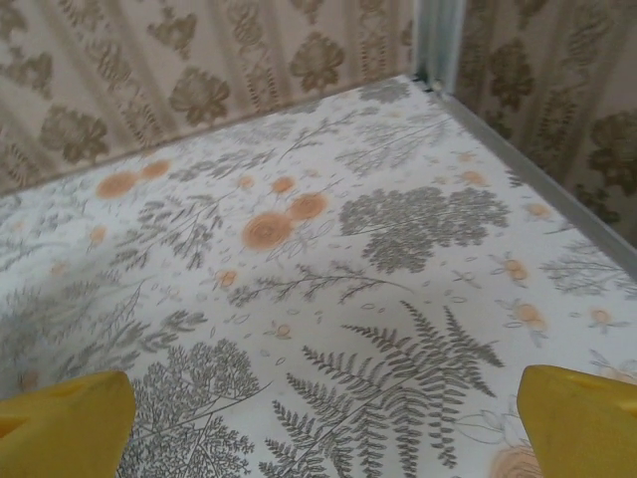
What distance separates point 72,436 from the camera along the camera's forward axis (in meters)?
0.07

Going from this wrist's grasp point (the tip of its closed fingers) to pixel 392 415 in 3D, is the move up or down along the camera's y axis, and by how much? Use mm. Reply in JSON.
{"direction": "down", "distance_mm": 62}

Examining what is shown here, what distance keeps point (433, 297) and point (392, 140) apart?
0.580 ft

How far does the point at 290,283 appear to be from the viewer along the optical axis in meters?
0.28

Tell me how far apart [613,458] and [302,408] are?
0.589 feet

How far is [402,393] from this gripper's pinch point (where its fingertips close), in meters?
0.15

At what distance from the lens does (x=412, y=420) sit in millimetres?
211

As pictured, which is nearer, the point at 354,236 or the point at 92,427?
the point at 92,427

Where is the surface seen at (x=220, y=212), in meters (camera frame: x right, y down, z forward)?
(-0.088, -0.023, 0.340)

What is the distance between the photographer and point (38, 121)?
394mm

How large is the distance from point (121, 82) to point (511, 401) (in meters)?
0.44

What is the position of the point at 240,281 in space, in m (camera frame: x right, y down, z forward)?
(-0.060, 0.032, 0.288)

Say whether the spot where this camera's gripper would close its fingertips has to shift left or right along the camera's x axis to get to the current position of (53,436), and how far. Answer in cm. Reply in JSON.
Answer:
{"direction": "left", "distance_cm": 4.8}

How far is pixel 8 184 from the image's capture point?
425 mm

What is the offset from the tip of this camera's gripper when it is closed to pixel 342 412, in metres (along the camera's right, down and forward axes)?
(0.011, 0.063, 0.125)

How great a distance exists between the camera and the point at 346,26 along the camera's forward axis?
1.415ft

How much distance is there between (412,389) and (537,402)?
14.5cm

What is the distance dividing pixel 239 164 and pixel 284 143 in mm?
51

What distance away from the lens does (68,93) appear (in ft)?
1.26

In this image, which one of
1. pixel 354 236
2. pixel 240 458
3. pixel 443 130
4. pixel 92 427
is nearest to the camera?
pixel 92 427

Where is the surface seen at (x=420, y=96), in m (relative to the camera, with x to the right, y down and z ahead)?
(0.108, -0.155, 0.421)

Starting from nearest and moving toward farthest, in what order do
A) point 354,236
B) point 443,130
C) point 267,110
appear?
1. point 354,236
2. point 443,130
3. point 267,110

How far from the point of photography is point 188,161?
0.40 m

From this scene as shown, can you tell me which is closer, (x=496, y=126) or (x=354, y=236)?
(x=354, y=236)

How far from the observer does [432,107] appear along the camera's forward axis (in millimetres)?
404

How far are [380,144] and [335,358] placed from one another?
216 millimetres

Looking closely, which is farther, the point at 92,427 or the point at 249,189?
the point at 249,189
